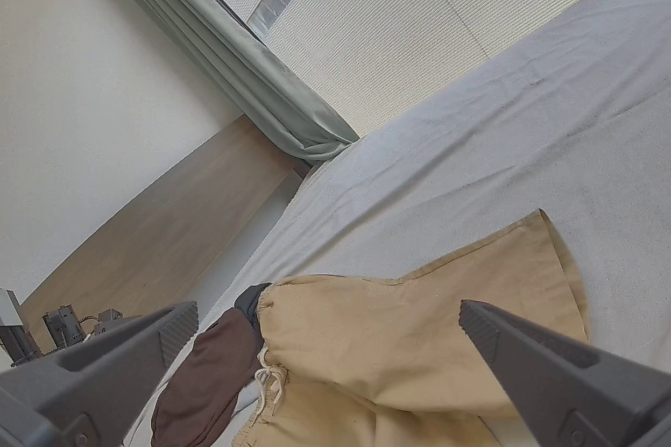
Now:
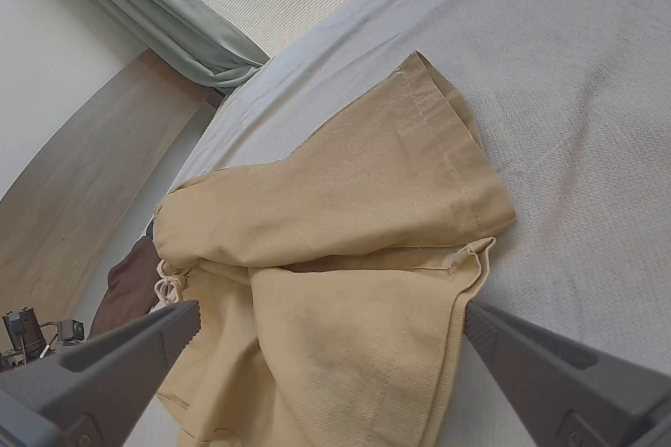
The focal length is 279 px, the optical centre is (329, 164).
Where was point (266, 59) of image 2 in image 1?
[355, 138]
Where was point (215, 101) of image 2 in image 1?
[302, 171]
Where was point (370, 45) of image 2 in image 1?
[480, 169]
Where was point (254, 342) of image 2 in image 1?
out of view
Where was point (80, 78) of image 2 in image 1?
[179, 135]
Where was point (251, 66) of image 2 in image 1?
[340, 142]
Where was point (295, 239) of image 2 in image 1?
[434, 392]
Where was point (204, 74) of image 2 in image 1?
[295, 146]
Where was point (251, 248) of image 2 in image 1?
[390, 390]
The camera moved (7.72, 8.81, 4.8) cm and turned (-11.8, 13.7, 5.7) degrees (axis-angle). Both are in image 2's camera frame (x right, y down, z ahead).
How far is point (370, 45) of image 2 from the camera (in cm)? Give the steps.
Match in image 1: (480, 169)
Lens distortion: too large to triangulate
Estimated depth ≈ 44.3 cm
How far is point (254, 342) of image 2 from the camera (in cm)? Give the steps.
Match in image 1: out of view, so can't triangulate
Estimated depth ≈ 17.6 cm
